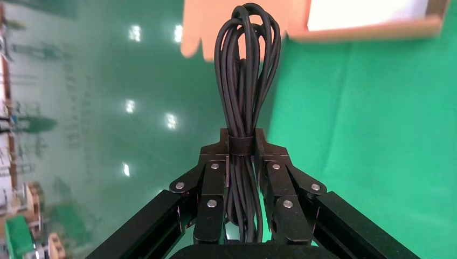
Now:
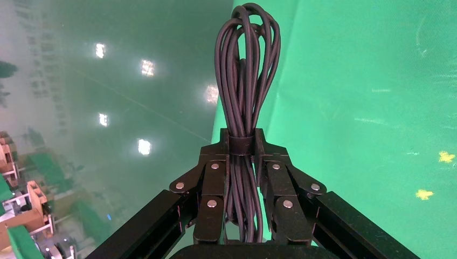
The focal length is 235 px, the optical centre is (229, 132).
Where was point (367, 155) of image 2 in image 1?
[438, 248]
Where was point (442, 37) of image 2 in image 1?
out of view
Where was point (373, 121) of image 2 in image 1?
[439, 212]
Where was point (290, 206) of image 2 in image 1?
on the gripper
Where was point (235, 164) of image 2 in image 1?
moved
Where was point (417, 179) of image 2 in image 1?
out of view
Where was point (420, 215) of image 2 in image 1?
out of view
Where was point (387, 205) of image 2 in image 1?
out of view
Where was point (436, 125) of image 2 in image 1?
out of view
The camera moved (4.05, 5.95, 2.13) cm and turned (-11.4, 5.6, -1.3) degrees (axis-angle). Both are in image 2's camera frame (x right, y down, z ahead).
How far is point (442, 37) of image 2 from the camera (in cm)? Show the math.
Same point in image 1: out of view, so can't triangulate
Estimated depth: about 25.4 cm
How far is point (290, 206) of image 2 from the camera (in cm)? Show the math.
Same point in image 1: it moves with the camera, so can't triangulate
Estimated depth: about 9.2 cm
